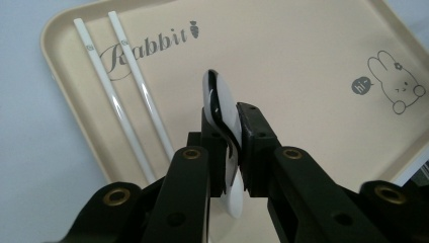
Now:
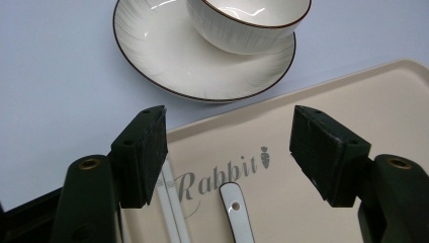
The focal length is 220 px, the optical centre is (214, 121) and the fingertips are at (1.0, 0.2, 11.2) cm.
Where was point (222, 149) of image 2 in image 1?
[151, 24]
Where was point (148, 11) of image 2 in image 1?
out of view
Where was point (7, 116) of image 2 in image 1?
out of view
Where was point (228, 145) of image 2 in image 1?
[157, 20]
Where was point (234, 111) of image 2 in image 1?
out of view
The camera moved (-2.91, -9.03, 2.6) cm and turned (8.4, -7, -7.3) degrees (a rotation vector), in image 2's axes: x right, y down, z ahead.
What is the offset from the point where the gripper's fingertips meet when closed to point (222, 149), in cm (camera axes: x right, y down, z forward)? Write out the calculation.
Match in image 1: (151, 24)
Lens distortion: small
With the camera's turn undone = (151, 24) rotated by (-8.4, 7, 7.3) degrees = (191, 57)
Parallax in y = 57 - 149 = -92 px
Pixels from centre = 57 - 121 = -64 px
Depth = (focal length × move down - pixels from centre × move ahead) / parallax = (220 × (-9.03) - (-64) × 2.6) / (-92) = (-1986.6 - (-166.4)) / (-92) = -1820.2 / (-92) = 19.8 cm
Right of the camera = (x - centre x) × depth / focal length = (222 - 214) × 19.8 / 220 = 0.7 cm
Down from the camera = (y - centre y) × depth / focal length = (149 - 121) × 19.8 / 220 = 2.5 cm
From the fingertips = (right, down, depth) - fingertips = (0.7, 2.5, 19.8) - (1.0, 0.2, 11.2) = (-0.3, 2.3, 8.6) cm
Would closing now pinch that exact spot? no
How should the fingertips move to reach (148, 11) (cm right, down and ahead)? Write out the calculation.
Match in image 1: out of view, so can't triangulate
Depth ≈ 23.8 cm
Right of the camera = (x - centre x) × depth / focal length = (148 - 214) × 23.8 / 220 = -7.1 cm
Down from the camera = (y - centre y) × depth / focal length = (11 - 121) × 23.8 / 220 = -11.9 cm
From the fingertips = (right, down, depth) - fingertips = (-7.1, -11.9, 23.8) - (1.0, 0.2, 11.2) = (-8.1, -12.1, 12.6) cm
Would closing now pinch that exact spot? no
